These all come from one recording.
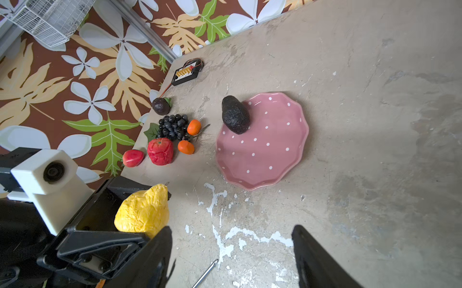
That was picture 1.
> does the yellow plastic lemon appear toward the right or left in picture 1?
Left
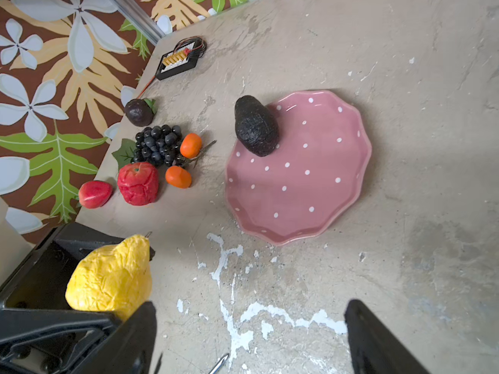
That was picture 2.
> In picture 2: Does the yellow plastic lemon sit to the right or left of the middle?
Left
